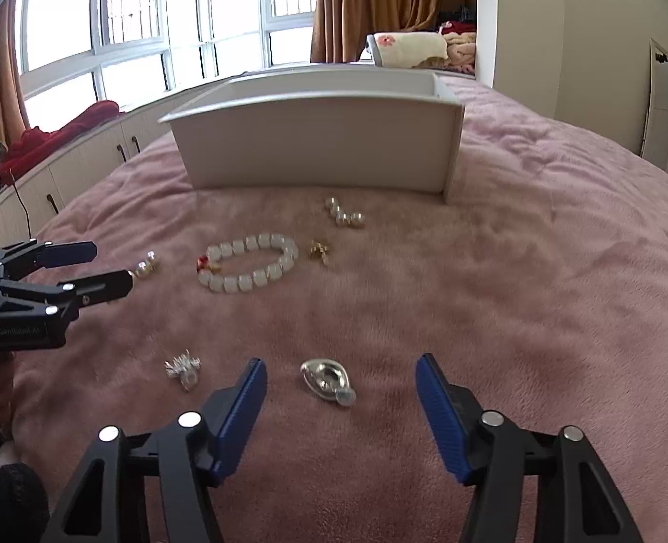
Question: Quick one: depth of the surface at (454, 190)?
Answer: The camera sees the surface at (454, 190) at a depth of 10.2 inches.

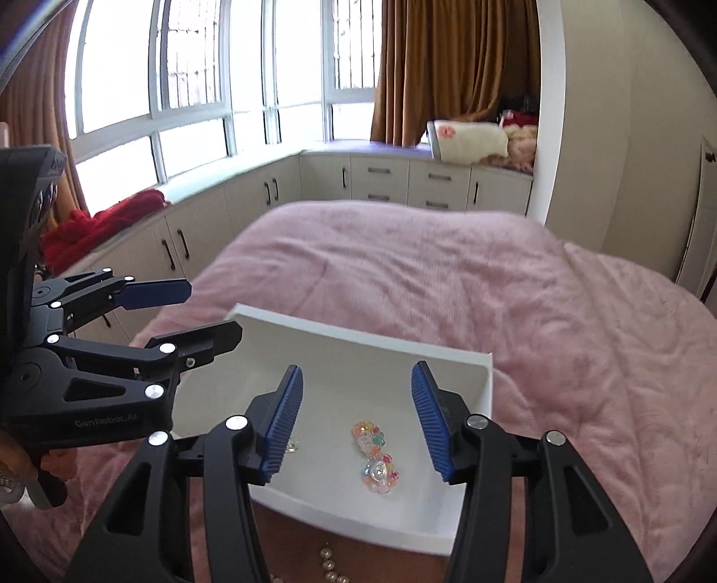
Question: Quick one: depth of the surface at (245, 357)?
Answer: The camera sees the surface at (245, 357) at a depth of 13.1 inches.

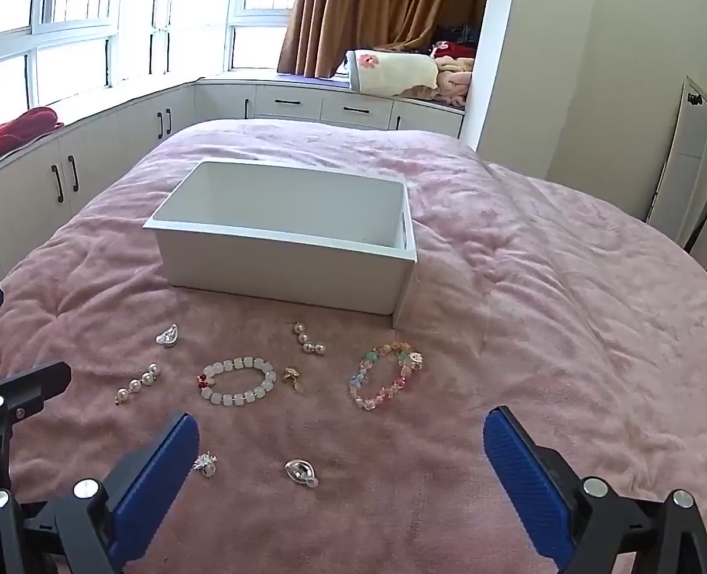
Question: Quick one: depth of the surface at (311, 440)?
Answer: The camera sees the surface at (311, 440) at a depth of 11.2 inches.

